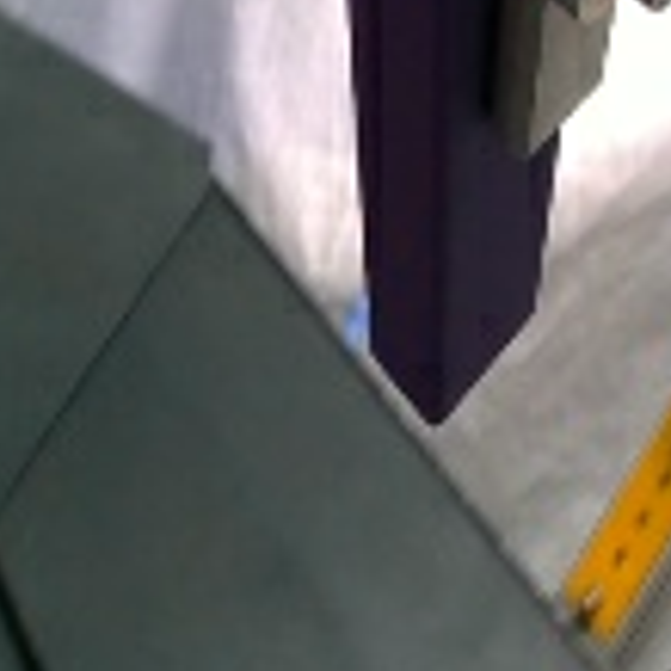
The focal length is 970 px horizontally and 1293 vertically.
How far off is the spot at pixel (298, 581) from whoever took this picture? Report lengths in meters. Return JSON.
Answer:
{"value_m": 0.474}
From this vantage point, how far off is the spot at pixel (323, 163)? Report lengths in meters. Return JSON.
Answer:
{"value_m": 0.670}
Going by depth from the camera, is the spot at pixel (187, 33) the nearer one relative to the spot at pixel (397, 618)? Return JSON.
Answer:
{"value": false}
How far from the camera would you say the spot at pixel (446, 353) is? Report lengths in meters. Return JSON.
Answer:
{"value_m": 0.153}
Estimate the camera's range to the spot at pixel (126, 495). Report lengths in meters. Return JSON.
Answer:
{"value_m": 0.502}
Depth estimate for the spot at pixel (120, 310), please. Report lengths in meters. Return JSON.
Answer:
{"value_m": 0.566}
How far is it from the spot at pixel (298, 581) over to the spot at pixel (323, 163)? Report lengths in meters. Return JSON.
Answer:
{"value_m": 0.265}
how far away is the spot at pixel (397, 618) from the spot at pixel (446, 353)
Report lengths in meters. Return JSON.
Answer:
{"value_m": 0.327}
